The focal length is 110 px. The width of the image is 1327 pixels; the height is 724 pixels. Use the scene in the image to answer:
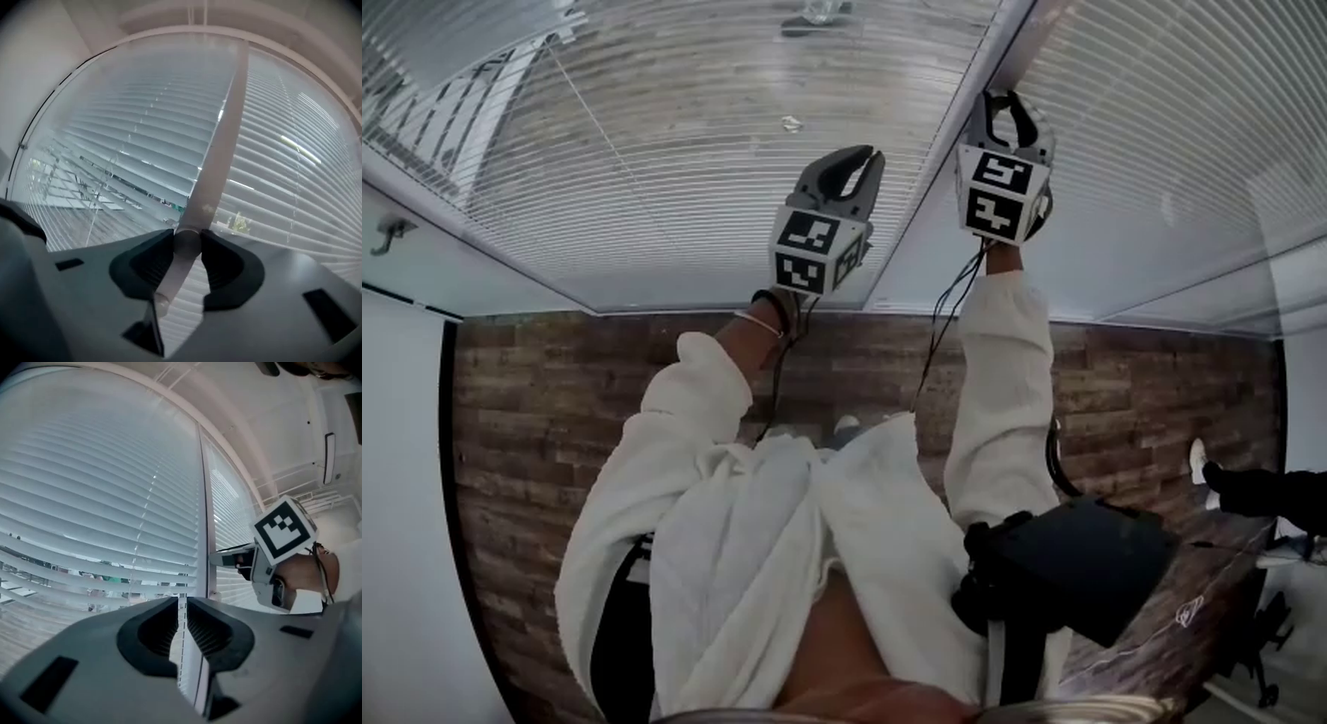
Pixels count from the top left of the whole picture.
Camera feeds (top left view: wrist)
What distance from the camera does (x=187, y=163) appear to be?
0.151 meters

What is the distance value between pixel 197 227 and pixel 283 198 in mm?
141

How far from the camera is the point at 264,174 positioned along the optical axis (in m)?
0.134

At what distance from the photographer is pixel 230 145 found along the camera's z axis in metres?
0.121

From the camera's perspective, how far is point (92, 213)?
0.515ft

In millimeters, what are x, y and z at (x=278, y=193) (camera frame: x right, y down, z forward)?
(145, 20, 125)

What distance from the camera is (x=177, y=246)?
9.9 cm

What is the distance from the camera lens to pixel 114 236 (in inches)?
5.63

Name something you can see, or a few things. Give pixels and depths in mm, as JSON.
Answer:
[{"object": "pale blind wand", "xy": [186, 244], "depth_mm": 98}]

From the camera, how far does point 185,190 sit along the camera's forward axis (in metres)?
0.144

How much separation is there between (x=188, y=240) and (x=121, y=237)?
0.111 metres

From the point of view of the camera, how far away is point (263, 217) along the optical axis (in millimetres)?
121

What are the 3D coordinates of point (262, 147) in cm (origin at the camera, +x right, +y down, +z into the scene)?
(13.3, -5.5, 14.3)

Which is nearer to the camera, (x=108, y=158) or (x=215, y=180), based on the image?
(x=215, y=180)

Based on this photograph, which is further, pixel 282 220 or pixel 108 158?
pixel 108 158

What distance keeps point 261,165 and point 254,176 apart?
0.023 metres

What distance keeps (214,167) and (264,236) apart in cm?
12.0
